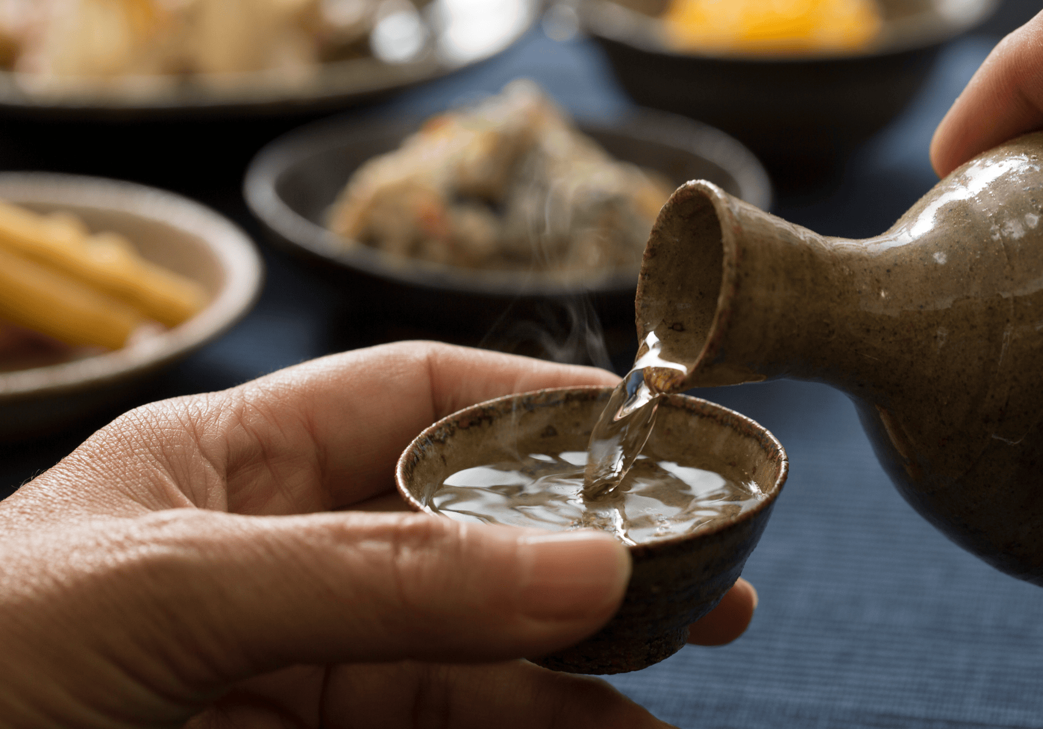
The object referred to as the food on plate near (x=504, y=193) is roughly 86 mm long.
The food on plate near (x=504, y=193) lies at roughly 438 mm from the camera.
